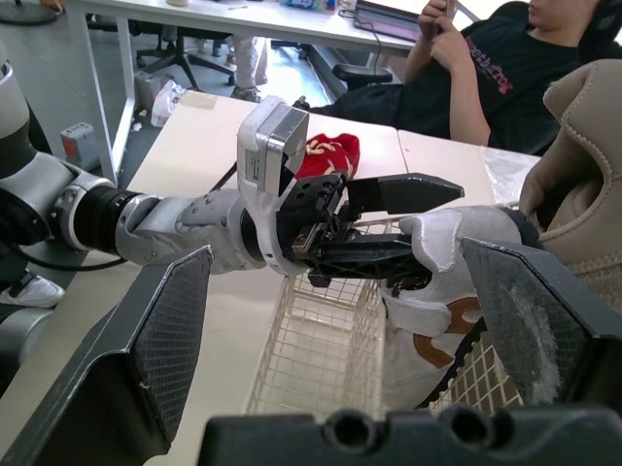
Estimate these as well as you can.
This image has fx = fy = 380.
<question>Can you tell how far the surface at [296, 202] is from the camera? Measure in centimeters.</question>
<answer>22.6 cm</answer>
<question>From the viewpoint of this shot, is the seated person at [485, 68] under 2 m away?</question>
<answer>yep</answer>
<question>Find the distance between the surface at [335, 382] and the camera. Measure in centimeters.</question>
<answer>33.6 cm</answer>
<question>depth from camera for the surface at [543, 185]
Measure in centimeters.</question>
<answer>19.7 cm</answer>
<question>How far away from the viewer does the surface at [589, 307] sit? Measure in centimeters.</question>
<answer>6.4 cm</answer>
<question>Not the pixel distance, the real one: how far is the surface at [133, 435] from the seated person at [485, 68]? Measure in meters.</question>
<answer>1.054 m</answer>
